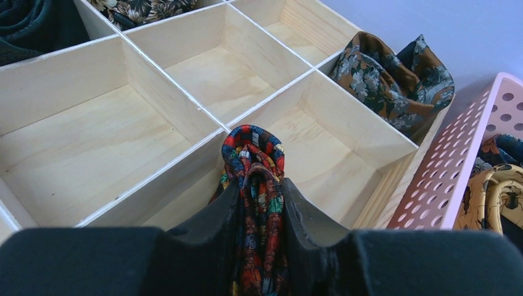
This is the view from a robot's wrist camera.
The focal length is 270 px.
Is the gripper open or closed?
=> Closed on a piece of cloth.
The wooden organizer at (204, 111) within 8.5 centimetres of the fingers' ends?
=> yes
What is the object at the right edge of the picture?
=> It is a pink plastic basket with holes in its side and some fabric items in it.
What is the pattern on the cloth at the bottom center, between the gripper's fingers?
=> It has a dark, multicolored print with red, green and other colors.
